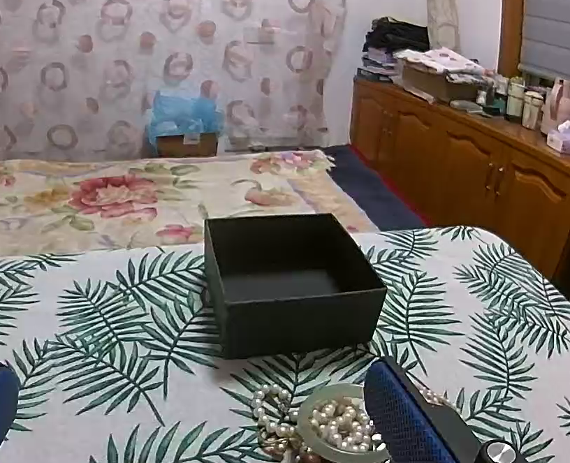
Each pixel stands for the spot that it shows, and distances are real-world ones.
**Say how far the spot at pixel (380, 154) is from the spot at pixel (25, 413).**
2189 mm or so.

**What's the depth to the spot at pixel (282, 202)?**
1272 mm, roughly.

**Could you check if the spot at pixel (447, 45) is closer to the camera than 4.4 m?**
Yes.

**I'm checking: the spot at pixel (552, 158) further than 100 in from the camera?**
No.

